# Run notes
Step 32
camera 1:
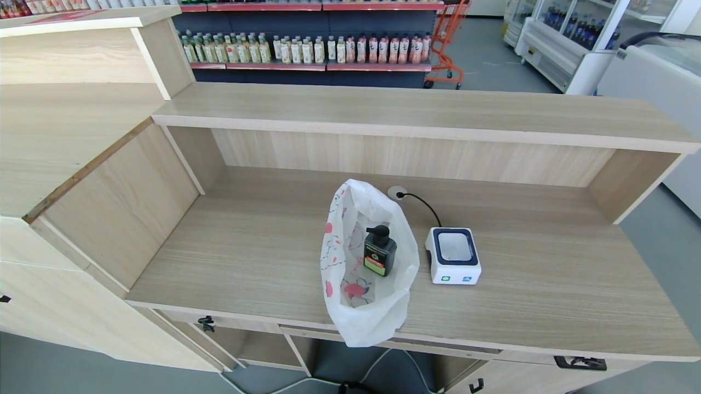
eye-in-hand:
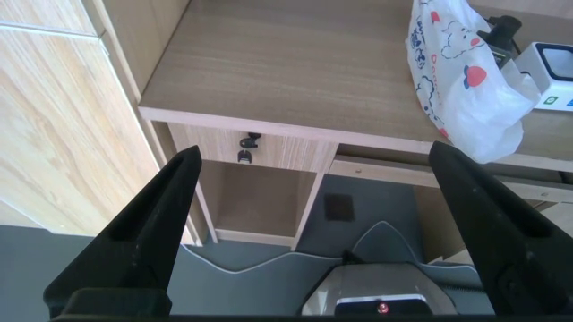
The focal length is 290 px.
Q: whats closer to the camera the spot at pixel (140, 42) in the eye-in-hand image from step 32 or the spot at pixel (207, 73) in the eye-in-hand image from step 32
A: Looks like the spot at pixel (140, 42) in the eye-in-hand image from step 32.
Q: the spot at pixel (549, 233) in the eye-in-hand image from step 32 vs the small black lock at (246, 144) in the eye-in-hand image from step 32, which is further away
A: The small black lock at (246, 144) in the eye-in-hand image from step 32 is the farther one.
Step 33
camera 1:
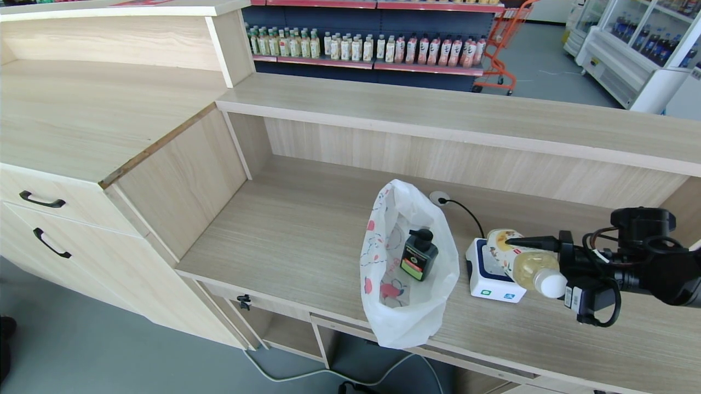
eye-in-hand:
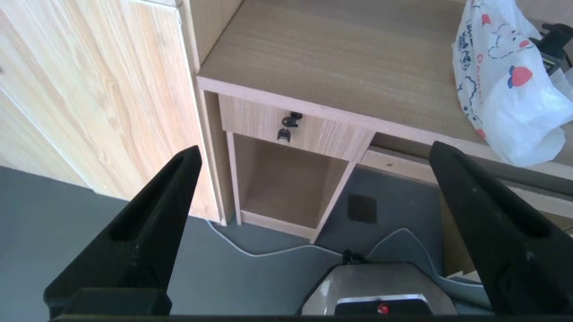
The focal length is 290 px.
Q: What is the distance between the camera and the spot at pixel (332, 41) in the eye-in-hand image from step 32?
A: Approximately 58.4 centimetres.
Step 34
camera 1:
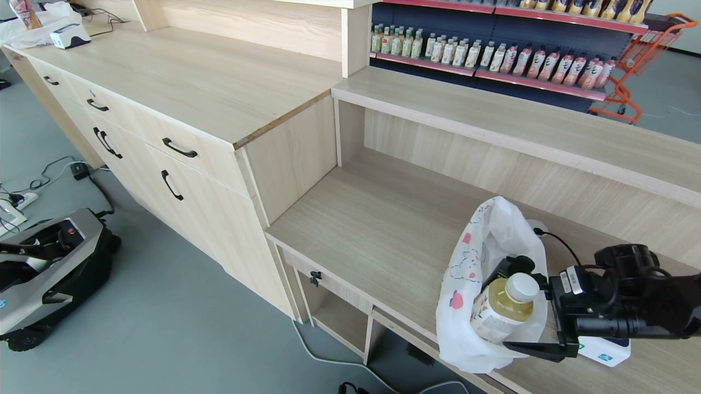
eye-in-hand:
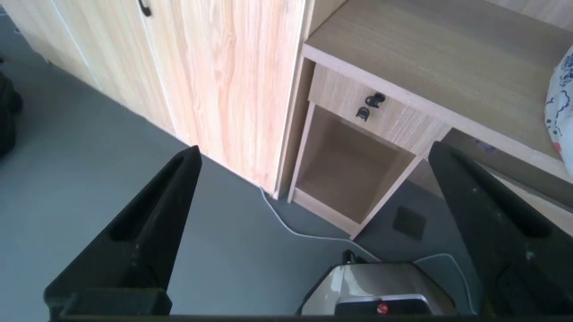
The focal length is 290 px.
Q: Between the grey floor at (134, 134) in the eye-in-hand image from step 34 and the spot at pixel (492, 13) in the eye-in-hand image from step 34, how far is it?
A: 134.4 centimetres or so.
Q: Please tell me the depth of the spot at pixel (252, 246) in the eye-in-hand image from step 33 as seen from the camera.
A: About 107.1 centimetres.
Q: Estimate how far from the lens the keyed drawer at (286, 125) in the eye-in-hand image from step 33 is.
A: About 52.5 centimetres from the camera.
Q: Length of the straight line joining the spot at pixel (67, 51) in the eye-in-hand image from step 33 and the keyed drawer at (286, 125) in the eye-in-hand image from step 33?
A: It comes to 41.2 centimetres.
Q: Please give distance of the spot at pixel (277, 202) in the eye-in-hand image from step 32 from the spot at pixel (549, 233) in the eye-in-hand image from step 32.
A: approx 95.7 centimetres
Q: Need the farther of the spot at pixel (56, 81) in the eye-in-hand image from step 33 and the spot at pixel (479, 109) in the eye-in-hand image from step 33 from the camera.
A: The spot at pixel (56, 81) in the eye-in-hand image from step 33, it's more distant.
